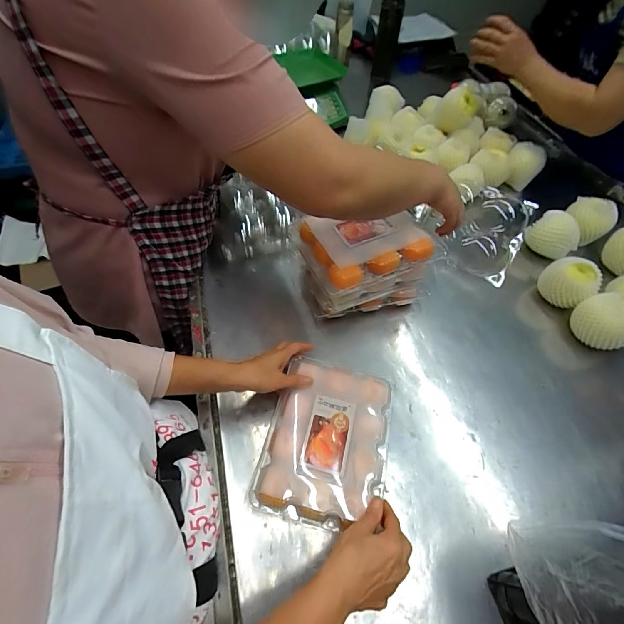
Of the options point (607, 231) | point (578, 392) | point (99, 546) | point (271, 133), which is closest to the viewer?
point (99, 546)

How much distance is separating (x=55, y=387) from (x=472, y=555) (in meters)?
0.504

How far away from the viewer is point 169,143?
42.9cm

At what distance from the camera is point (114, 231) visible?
0.503 meters

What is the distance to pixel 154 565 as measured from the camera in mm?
231

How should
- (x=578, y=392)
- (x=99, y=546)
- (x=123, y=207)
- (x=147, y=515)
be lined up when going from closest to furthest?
(x=99, y=546)
(x=147, y=515)
(x=123, y=207)
(x=578, y=392)

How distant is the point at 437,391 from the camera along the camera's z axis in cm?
54.9

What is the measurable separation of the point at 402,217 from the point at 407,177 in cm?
12.3

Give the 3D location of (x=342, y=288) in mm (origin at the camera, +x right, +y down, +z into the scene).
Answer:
(48, -36, 507)

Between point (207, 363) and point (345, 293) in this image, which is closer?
point (207, 363)

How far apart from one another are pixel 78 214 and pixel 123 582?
0.471 m

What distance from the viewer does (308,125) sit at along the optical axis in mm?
342

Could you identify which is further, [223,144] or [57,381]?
[223,144]

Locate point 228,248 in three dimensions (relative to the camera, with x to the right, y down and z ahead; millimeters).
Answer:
(-177, -134, 693)

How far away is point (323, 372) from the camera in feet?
1.677

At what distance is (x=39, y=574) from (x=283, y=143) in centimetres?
37.8

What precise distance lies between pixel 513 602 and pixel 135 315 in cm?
68.6

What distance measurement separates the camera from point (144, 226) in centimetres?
52.0

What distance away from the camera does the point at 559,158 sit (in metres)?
0.926

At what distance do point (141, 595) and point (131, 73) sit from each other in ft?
1.509

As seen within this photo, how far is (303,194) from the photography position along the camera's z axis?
0.392 metres

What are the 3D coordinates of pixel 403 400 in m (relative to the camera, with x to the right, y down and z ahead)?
(0.150, 0.145, 0.538)

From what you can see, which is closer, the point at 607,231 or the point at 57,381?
the point at 57,381
